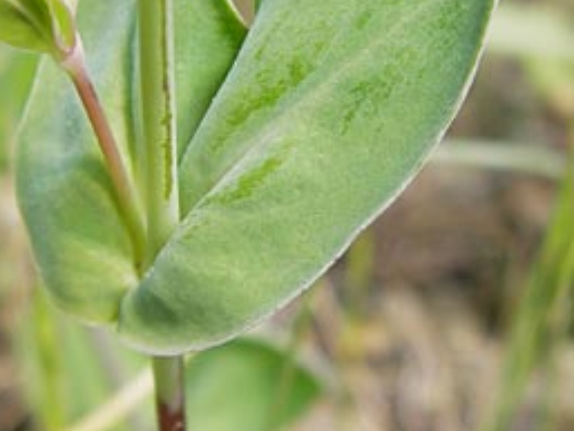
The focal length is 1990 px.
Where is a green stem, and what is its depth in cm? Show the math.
Position in the image: (110, 152)
Edge pixels: (74, 48), (141, 271)
Apparent size = √((141 - 74)² + (271 - 48)²) = 233 px
Actual size ≈ 1.5 cm
Distance = focal length × actual size / apparent size = 1990 × 1.5 / 233 = 12.8 cm
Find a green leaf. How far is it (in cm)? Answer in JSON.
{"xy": [115, 72], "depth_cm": 14.3}
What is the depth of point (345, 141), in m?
0.13
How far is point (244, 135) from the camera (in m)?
0.14
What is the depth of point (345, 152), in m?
0.13
